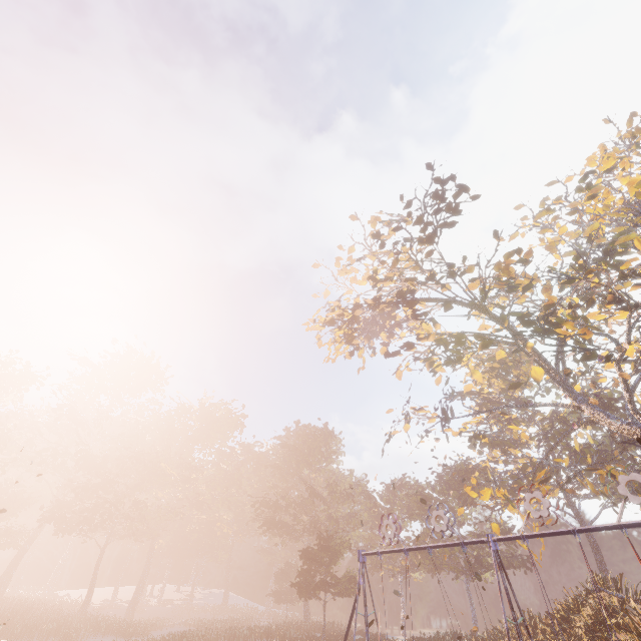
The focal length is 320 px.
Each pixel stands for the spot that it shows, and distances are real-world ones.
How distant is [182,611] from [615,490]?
234 ft

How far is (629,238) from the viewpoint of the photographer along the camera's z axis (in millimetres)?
14859

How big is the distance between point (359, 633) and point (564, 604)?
30.6 m

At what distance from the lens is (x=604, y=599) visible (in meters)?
17.3

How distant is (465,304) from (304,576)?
32651 mm

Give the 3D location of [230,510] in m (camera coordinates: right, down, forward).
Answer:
(-16.66, 35.27, 59.56)

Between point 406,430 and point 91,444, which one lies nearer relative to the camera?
point 406,430

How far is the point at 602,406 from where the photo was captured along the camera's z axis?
1364 inches

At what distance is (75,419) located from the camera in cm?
4888

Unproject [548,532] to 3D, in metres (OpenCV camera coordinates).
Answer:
(6.58, 6.12, 9.26)

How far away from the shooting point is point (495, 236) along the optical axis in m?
17.9

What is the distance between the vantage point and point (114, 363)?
6078 centimetres

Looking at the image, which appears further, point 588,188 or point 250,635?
point 250,635

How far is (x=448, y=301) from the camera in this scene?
22188mm

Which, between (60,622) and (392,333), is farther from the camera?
(60,622)

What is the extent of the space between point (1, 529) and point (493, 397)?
71646mm

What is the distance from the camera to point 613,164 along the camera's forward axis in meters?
28.2

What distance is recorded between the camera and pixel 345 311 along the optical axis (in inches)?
1017

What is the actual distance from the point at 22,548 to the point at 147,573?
18.4 meters

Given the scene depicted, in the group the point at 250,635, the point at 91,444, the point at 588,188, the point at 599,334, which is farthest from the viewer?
the point at 91,444

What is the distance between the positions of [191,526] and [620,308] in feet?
288

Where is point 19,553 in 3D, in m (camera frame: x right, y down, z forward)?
(-44.72, 34.60, 47.62)

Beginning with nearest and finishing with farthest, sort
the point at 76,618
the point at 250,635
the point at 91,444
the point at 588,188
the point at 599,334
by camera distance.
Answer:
the point at 599,334 < the point at 588,188 < the point at 250,635 < the point at 76,618 < the point at 91,444
